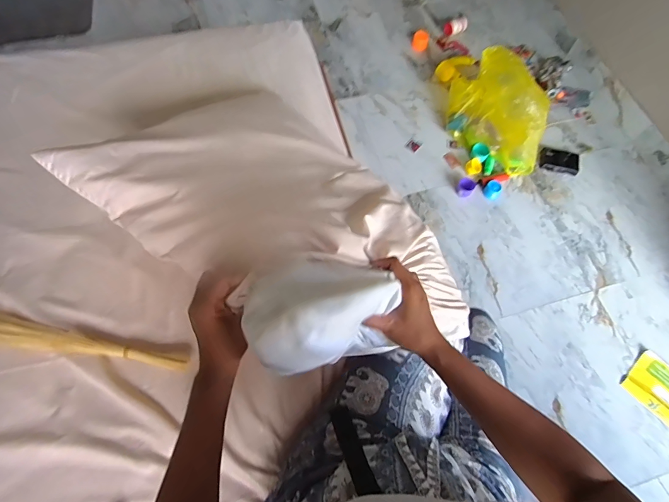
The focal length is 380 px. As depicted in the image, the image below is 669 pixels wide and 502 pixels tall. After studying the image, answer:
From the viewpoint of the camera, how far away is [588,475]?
0.374 meters

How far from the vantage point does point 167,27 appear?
1669 mm

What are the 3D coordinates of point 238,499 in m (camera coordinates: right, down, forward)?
(-0.133, 0.347, 0.530)

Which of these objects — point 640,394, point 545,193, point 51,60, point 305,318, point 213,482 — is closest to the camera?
point 305,318

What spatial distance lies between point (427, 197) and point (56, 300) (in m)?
1.043

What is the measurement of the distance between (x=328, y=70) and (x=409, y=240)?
4.149 ft

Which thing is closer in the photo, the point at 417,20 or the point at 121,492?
the point at 121,492

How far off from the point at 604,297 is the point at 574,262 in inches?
5.08

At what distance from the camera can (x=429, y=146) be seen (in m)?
1.366

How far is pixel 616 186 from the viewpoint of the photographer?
4.101 ft

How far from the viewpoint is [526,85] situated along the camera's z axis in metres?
1.212

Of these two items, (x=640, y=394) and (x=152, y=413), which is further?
(x=640, y=394)

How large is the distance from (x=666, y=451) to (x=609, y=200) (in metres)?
0.739

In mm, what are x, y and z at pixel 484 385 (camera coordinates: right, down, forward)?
(169, 151, 423)

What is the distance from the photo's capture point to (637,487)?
3.057 feet

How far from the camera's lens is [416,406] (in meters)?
0.537

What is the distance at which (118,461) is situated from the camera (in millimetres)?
529

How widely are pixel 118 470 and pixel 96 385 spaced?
12.5 cm

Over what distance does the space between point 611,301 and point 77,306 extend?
1338 millimetres

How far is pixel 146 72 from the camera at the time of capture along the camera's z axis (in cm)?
86.3

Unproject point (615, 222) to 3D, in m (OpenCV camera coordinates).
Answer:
(0.911, -0.091, 1.214)

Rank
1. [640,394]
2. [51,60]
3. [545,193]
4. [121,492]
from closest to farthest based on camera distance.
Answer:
[121,492] < [51,60] < [640,394] < [545,193]

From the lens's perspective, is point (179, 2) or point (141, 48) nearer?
point (141, 48)
